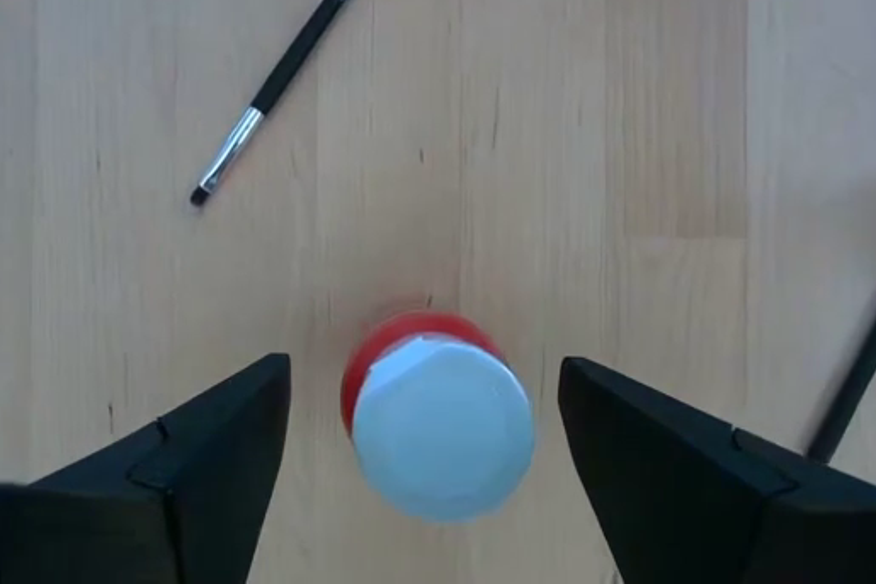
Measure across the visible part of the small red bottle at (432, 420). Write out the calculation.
Real span: about 2.6 cm
Edges: (360, 468), (509, 369)
Apparent span = sqrt((509 - 360)^2 + (468 - 369)^2) = 179 px
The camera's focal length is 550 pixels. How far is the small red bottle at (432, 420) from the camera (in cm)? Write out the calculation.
Distance from the camera = focal length * real span / apparent span = 550 * 2.6 / 179 = 8.0 cm
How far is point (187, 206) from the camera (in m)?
0.178
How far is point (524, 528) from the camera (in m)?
0.177
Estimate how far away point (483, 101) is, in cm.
17.8
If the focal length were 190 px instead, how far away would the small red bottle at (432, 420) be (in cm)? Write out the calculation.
Distance from the camera = focal length * real span / apparent span = 190 * 2.6 / 179 = 2.8 cm
